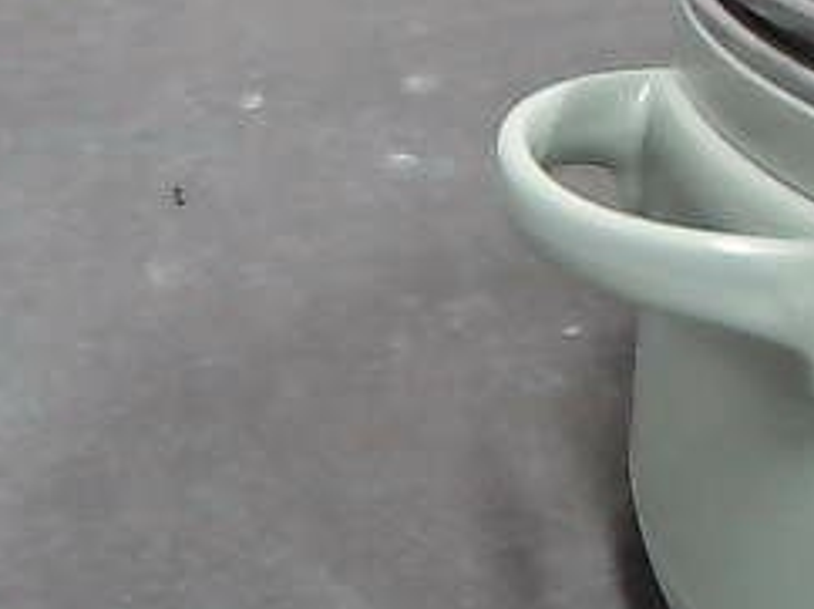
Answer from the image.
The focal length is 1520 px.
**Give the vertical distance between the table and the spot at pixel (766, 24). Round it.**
Approx. 14 cm.

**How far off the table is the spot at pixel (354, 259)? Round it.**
Approx. 0 cm.

